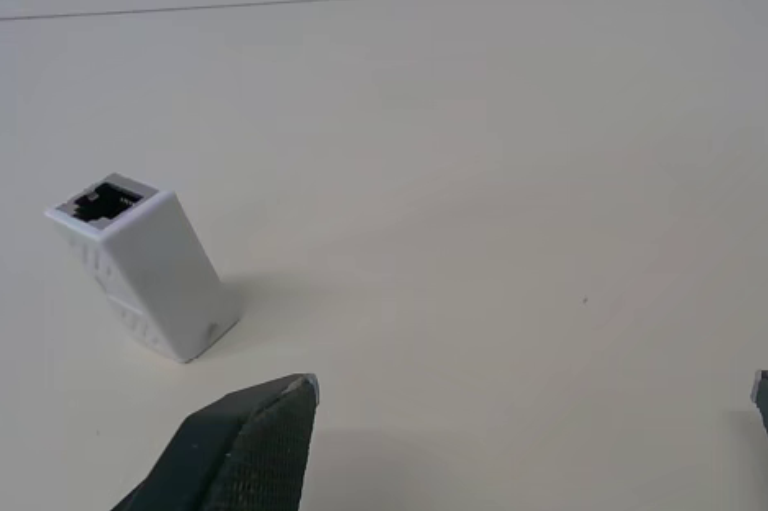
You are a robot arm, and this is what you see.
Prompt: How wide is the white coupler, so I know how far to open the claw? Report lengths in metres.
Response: ~0.022 m

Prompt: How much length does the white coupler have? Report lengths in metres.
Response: ~0.039 m

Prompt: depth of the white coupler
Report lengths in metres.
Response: ~0.124 m

